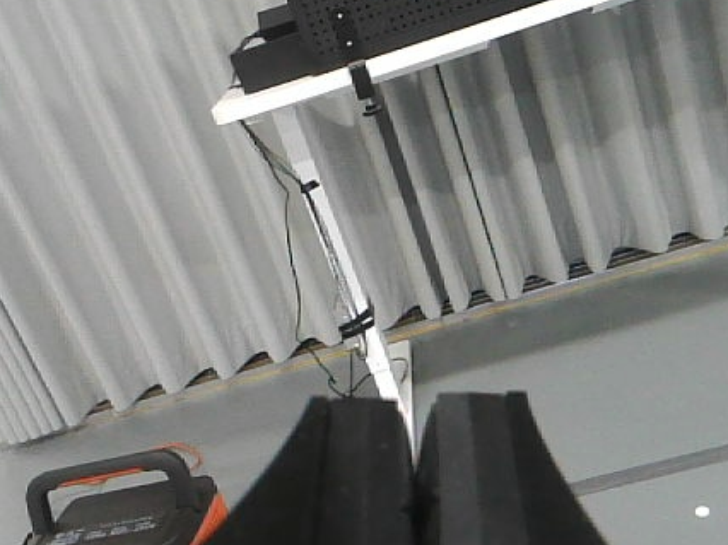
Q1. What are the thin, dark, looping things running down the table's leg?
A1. Cables

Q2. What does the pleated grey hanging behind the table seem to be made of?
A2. It seems to be made of fabric.

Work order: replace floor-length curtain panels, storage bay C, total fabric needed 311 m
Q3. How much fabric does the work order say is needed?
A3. 311 m

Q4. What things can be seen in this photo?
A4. Curtains, a white table, cables, a black-and-orange case, gripper fingers

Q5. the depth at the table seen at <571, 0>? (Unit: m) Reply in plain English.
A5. 1.29 meters.

